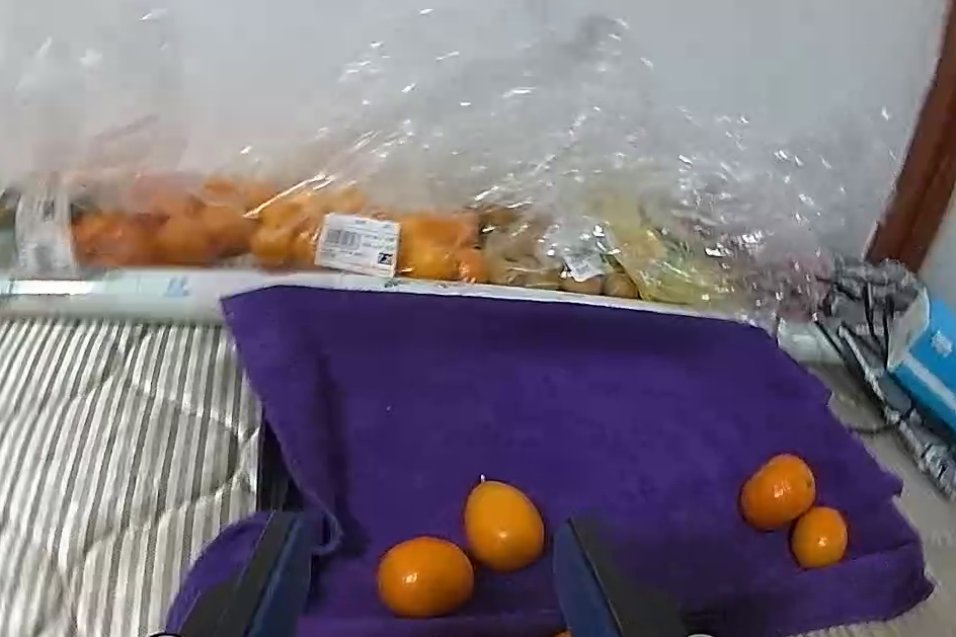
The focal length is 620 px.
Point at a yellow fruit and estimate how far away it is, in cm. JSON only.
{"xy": [501, 521], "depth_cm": 24.7}
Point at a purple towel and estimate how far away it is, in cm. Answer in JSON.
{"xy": [631, 420], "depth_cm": 34.8}
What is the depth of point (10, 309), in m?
0.32
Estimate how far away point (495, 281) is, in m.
0.42
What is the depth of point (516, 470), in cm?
30.5
